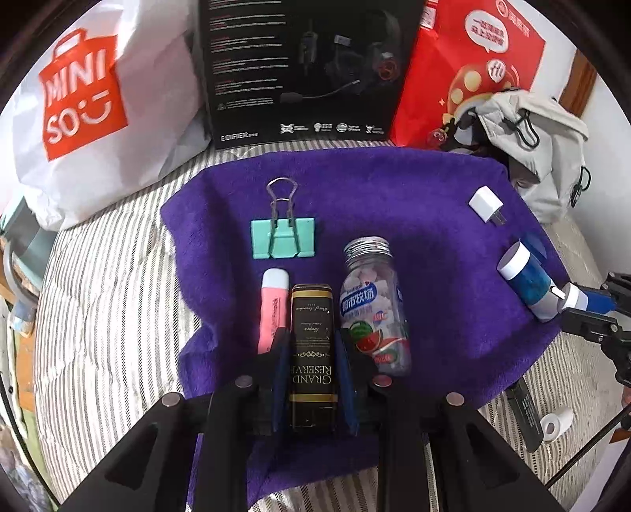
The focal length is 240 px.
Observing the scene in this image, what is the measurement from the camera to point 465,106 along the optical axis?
0.194 meters

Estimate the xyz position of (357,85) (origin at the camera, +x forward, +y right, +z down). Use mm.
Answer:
(192, 48, -195)

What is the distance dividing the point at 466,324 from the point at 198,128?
0.990 feet

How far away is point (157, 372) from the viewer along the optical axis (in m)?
0.125

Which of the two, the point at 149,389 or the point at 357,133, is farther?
the point at 357,133

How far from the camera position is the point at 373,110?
0.729ft

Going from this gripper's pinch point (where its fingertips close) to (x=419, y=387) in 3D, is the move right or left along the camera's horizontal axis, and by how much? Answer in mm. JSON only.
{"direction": "right", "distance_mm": 68}

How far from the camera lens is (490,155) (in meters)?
0.256

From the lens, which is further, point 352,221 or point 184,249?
point 352,221

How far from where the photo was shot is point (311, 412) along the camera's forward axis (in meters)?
0.100

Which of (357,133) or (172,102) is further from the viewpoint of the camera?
(357,133)

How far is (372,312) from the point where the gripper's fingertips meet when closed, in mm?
37

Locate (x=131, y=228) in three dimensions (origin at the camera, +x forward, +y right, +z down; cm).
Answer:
(17.6, -16.6, -4.2)

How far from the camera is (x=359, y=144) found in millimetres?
254

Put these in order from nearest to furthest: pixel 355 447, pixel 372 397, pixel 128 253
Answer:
pixel 372 397, pixel 355 447, pixel 128 253

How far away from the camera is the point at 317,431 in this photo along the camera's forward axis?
9.9 cm

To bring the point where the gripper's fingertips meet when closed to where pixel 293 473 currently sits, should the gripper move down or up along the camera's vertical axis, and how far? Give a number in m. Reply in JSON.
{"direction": "down", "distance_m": 0.077}

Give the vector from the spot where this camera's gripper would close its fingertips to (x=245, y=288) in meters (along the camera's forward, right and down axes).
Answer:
(0.017, -0.041, -0.025)

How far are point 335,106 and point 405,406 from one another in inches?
10.46

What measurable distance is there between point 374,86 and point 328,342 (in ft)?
0.830

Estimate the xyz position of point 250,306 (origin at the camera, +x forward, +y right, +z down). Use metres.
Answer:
(0.144, -0.037, 0.020)

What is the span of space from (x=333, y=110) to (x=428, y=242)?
0.558 feet

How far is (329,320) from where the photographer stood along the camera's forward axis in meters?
0.122

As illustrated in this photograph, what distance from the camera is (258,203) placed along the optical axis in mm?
176

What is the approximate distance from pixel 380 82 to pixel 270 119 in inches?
4.97

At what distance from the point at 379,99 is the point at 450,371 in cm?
27.1

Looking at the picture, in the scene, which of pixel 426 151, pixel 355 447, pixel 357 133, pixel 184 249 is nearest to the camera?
pixel 355 447
